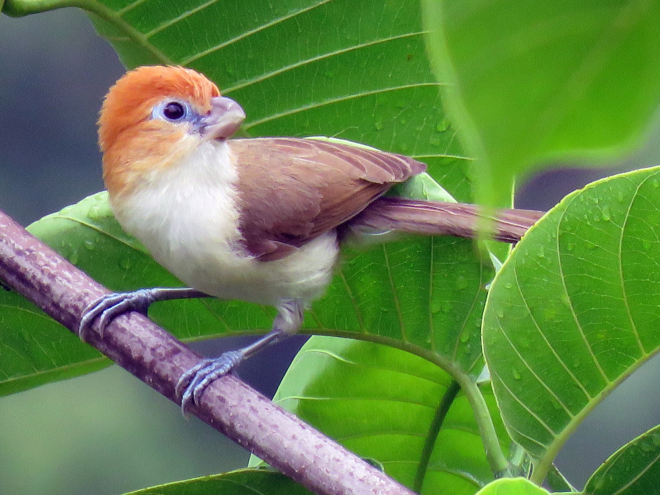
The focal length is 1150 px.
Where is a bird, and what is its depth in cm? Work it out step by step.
Pixel: (247, 204)
Edge pixels: (105, 178), (514, 240)
Span in the image = sqrt((514 - 105)**2 + (240 - 178)**2) = 414 px
Real span ~ 14.5 cm
Distance from the camera = focal length * real span / span in the image = 1150 * 14.5 / 414 = 40.3 cm
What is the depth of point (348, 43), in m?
0.382
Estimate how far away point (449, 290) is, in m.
0.378
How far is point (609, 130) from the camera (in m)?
0.170
